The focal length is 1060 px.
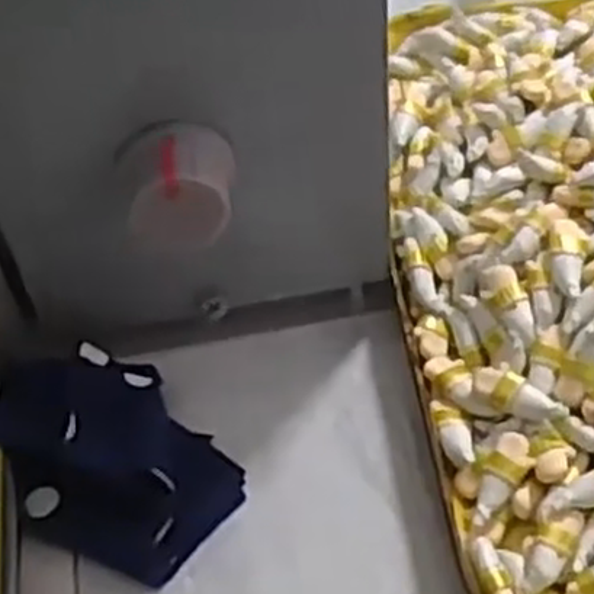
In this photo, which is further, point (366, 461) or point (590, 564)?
point (366, 461)

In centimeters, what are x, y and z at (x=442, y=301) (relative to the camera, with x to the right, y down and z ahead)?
(3.6, 0.1, 26.3)

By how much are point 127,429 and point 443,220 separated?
0.095 meters

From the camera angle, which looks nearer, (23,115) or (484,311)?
(23,115)

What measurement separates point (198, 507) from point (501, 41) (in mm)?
164

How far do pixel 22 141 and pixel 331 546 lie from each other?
0.367 feet

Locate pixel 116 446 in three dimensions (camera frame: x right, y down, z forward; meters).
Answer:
(-0.040, 0.034, 0.243)

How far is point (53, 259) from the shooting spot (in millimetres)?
246

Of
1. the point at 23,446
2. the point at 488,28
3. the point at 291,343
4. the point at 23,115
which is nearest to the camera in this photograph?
the point at 23,115

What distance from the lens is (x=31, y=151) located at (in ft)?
0.732

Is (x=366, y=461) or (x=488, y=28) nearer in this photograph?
(x=366, y=461)

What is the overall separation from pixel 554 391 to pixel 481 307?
0.028m

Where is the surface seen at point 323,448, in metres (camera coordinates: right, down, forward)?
(0.006, 0.037, 0.259)

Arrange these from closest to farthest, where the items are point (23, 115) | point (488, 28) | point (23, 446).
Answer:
point (23, 115) < point (23, 446) < point (488, 28)

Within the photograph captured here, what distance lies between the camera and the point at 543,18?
12.67 inches

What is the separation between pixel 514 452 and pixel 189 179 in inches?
3.73

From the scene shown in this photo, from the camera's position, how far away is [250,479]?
25.5 cm

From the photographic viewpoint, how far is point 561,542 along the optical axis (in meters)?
0.225

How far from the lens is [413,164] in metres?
0.290

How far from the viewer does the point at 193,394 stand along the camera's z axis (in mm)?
268

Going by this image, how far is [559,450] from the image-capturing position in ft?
0.770

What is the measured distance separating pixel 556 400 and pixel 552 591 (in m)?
0.042

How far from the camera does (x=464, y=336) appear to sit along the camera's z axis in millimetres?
258
